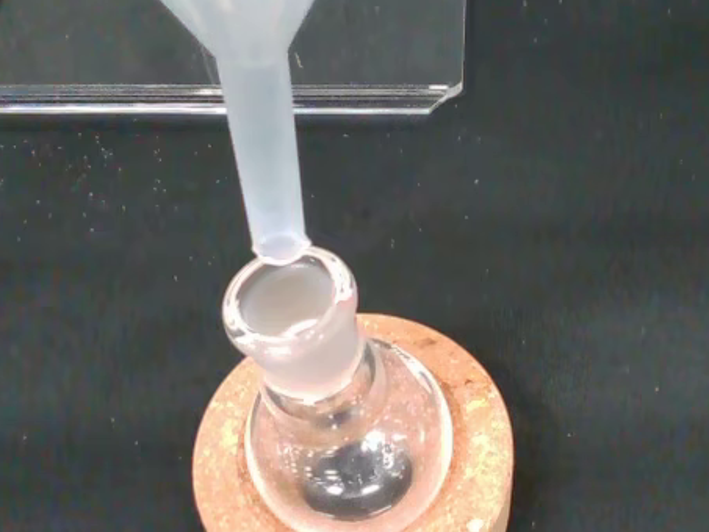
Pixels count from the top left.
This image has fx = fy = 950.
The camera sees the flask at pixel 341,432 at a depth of 206 mm.
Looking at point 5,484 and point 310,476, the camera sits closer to point 310,476.
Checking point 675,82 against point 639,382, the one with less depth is point 639,382.
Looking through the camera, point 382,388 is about 209 mm away.
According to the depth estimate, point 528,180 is 318 mm from the camera.
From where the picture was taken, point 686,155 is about 319 mm away.
